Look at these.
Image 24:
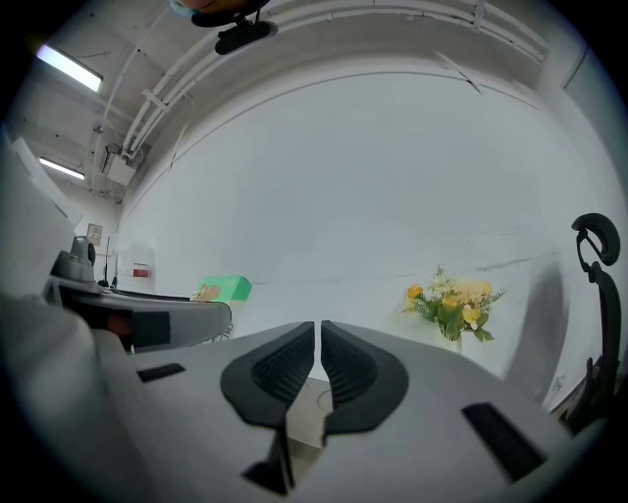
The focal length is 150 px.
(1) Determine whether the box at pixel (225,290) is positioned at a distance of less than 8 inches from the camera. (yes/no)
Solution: yes
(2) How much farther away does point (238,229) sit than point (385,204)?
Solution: approx. 6 inches
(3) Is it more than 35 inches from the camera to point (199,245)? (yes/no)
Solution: no
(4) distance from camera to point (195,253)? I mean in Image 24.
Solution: approx. 24 inches
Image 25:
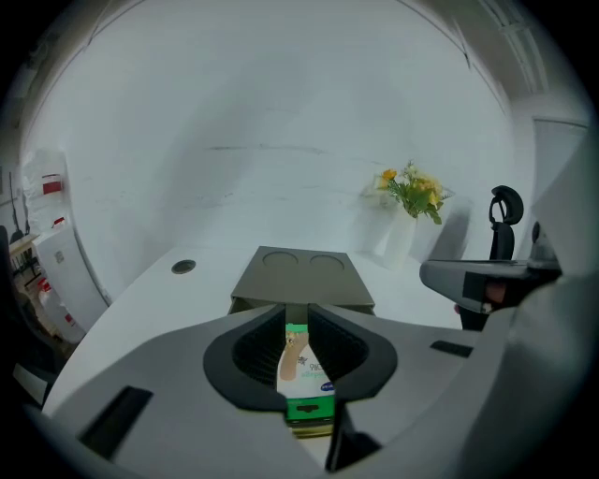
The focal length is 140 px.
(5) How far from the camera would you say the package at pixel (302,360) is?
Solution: approx. 5 inches
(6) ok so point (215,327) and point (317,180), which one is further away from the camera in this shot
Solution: point (317,180)
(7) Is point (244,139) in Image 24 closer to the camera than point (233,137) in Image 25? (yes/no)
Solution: no
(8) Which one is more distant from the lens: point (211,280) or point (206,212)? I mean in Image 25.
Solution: point (206,212)
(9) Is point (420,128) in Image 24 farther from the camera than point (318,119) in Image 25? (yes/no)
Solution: yes
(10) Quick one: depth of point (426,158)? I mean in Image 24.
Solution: approx. 15 inches
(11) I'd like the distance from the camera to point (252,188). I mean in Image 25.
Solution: approx. 14 inches
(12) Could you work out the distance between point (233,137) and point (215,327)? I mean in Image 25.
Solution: approx. 16 inches
